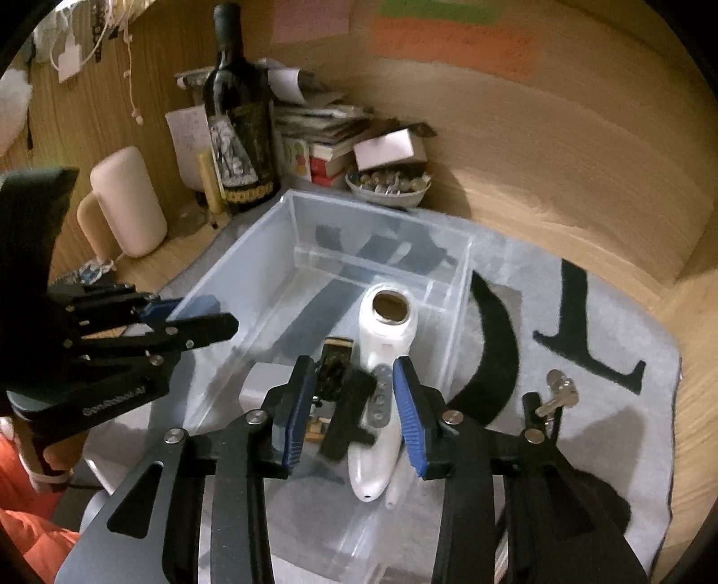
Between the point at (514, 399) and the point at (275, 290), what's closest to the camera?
The point at (514, 399).
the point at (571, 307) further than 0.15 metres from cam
Yes.
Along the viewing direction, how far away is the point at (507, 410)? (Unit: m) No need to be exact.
0.17 metres.
